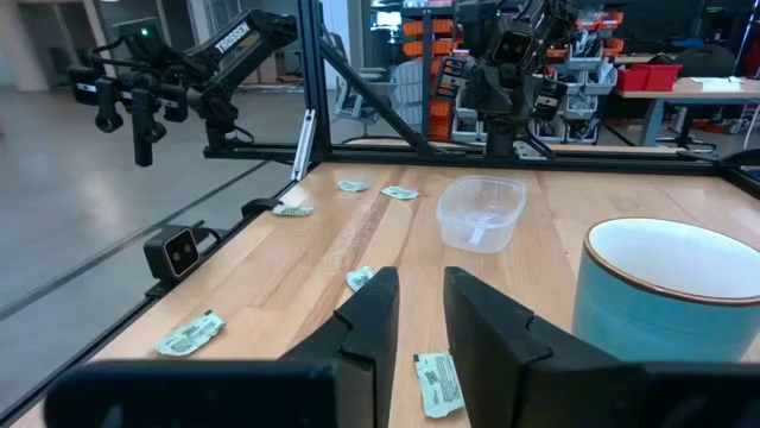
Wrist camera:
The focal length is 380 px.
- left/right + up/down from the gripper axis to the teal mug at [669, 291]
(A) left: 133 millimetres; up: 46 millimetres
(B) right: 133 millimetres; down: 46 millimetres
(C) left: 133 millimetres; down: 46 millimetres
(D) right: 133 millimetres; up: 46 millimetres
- B
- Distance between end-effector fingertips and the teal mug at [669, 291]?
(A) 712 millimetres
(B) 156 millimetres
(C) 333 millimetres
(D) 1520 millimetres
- B
